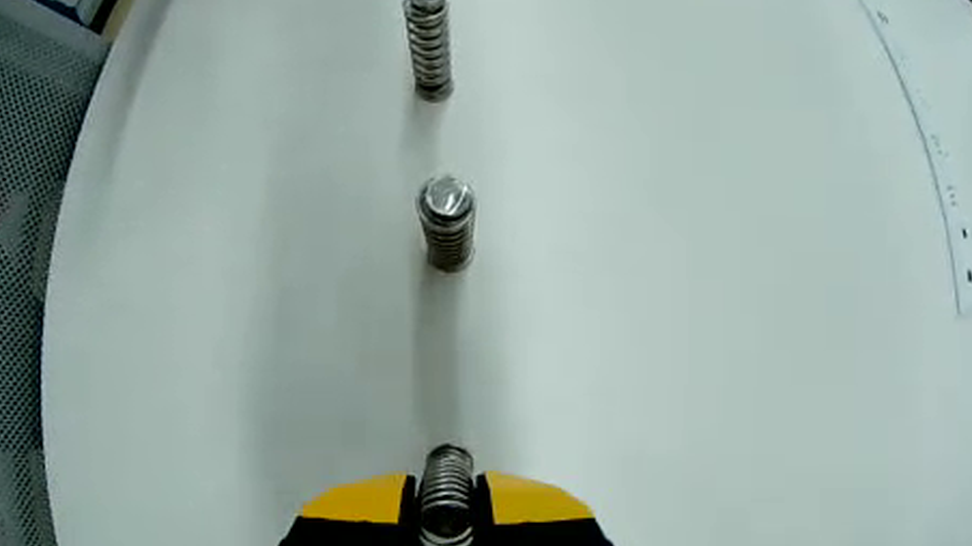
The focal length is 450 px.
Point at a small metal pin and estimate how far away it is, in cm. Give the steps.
Location: (448, 205)
Edge pixels: (420, 223), (474, 223)
Size in the image = 474 - 420 = 54 px
Real size ≈ 1.4 cm
Depth = focal length * real size / size in the image = 450 * 1.4 / 54 = 11.7 cm
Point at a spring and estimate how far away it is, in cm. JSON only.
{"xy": [424, 9], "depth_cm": 13.3}
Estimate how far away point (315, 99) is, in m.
0.19
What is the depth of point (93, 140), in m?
0.19
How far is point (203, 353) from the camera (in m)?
0.17
